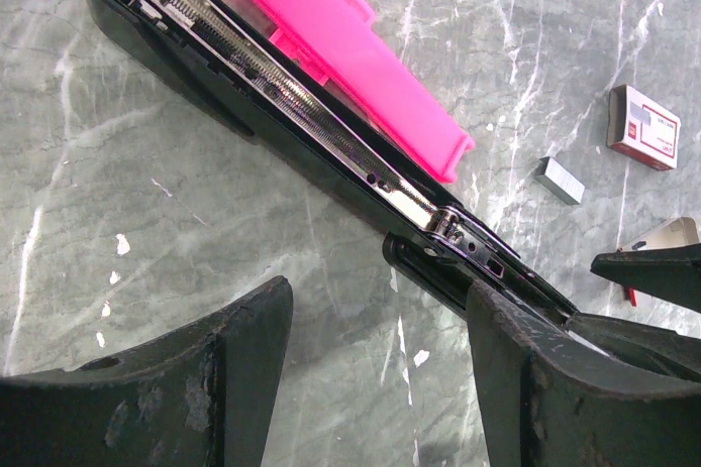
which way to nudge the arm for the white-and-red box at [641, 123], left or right right
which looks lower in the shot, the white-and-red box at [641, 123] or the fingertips the fingertips
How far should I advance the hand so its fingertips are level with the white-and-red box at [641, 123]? 15.7 cm
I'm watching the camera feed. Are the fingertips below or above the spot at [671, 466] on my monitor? above
